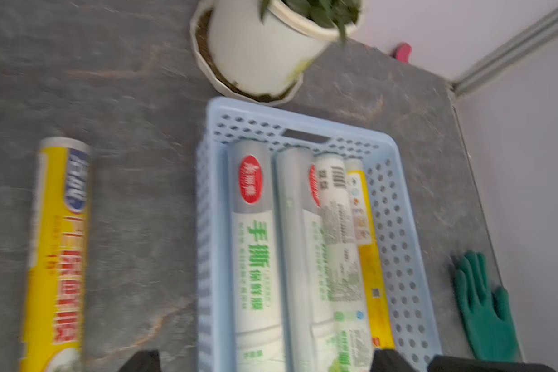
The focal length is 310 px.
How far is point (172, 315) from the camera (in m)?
0.300
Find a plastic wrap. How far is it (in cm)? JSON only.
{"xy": [257, 277], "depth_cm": 30.1}
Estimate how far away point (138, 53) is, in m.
0.369
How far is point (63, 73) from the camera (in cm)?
32.4
